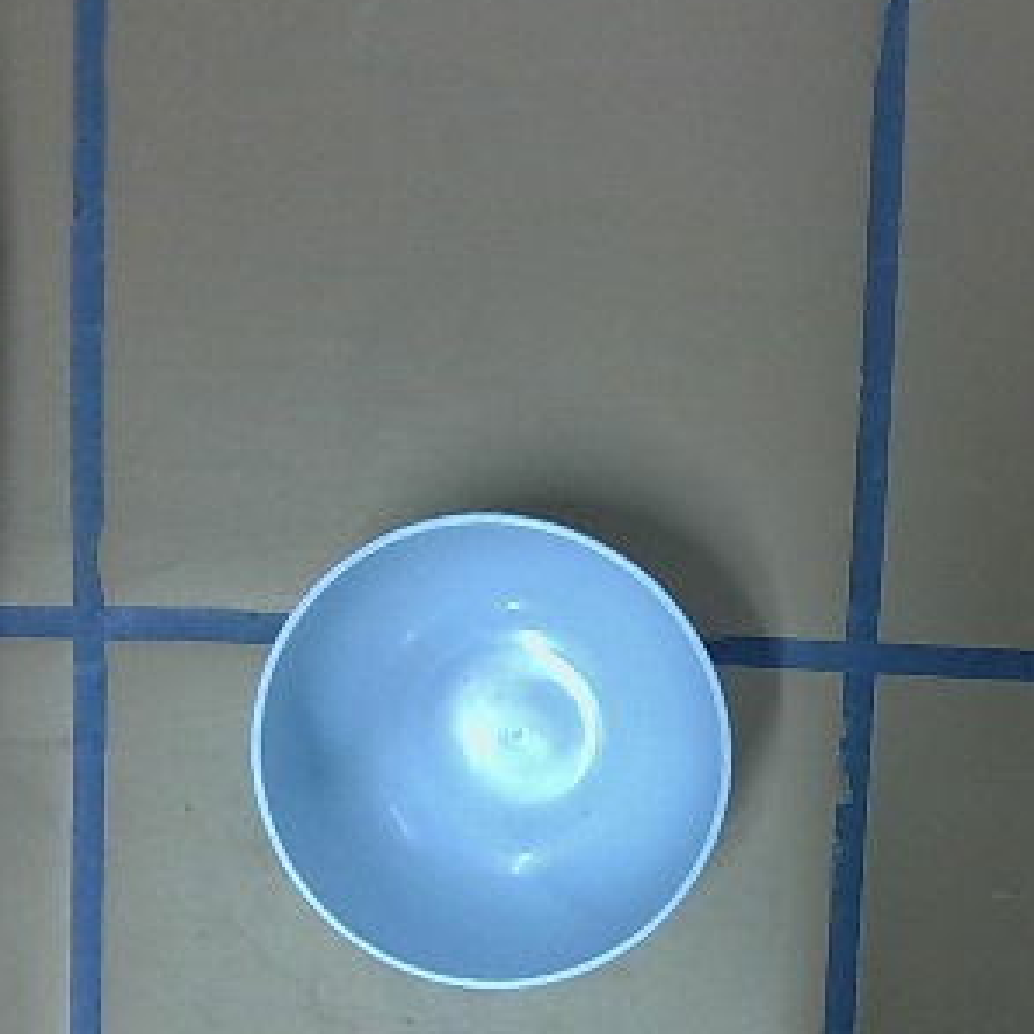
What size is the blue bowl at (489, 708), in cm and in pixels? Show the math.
True span ≈ 13.4 cm
Opposite edges: (252, 750), (729, 750)
Span in the image = 729 − 252 = 477 px
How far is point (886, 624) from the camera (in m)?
0.51
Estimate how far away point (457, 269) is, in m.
0.49
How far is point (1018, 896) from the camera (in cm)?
51.4
